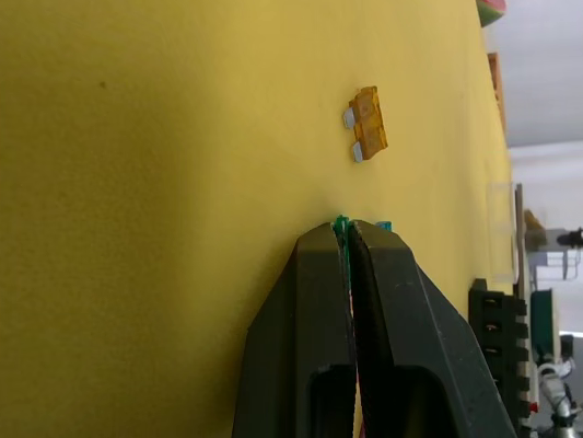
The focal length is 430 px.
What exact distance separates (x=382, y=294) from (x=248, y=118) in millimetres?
40

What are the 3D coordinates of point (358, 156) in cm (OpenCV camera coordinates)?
(1.9, -1.8, 12.3)

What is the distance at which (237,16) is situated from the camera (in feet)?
0.255

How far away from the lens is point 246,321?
0.259 feet

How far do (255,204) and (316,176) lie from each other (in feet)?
0.085

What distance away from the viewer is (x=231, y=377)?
0.076m

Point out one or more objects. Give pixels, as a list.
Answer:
- green fuse (338, 226)

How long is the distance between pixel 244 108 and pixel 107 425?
2.16 inches

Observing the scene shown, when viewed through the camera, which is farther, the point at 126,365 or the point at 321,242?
the point at 321,242

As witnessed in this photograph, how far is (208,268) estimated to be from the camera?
72 mm

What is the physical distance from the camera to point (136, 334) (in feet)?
0.201

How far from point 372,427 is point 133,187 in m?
0.050

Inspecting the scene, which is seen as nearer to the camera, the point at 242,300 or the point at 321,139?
the point at 242,300

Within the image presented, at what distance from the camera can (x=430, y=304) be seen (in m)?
0.067

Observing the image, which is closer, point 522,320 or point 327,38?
point 327,38

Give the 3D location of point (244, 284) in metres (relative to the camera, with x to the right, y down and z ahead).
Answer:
(-0.008, 0.012, 0.079)

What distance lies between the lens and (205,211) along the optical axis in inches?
2.80

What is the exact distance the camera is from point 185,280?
0.068m
